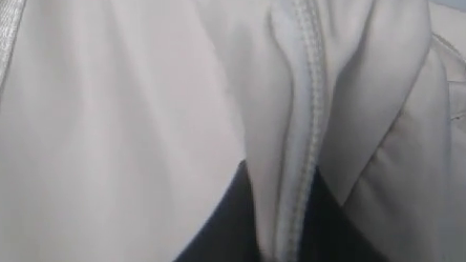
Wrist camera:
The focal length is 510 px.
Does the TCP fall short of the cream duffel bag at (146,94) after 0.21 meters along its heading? no
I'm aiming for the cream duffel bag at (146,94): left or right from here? It's left for the cream duffel bag at (146,94).
